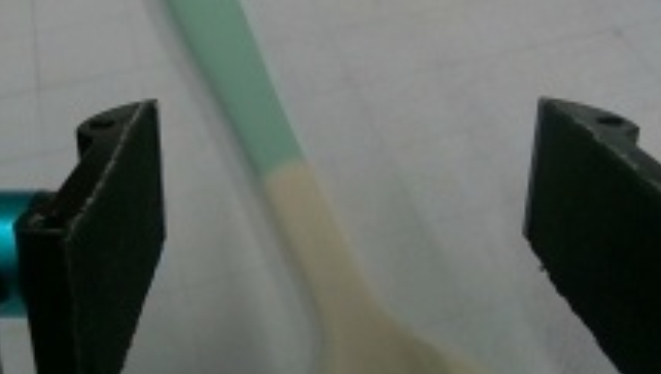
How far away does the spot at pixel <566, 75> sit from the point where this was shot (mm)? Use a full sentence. The spot at pixel <566, 75> appears at a camera distance of 164 mm.
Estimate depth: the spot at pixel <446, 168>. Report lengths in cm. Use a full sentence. The spot at pixel <446, 168> has a depth from the camera of 14.6 cm.
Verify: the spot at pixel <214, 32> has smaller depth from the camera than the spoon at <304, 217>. no
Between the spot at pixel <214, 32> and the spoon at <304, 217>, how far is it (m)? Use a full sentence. A straight line from the spoon at <304, 217> to the spot at pixel <214, 32> would be 0.055 m long.
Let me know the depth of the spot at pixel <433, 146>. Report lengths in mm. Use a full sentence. The spot at pixel <433, 146> sits 149 mm from the camera.
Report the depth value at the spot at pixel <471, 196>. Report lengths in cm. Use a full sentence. In camera coordinates, the spot at pixel <471, 196> has a depth of 14.2 cm.
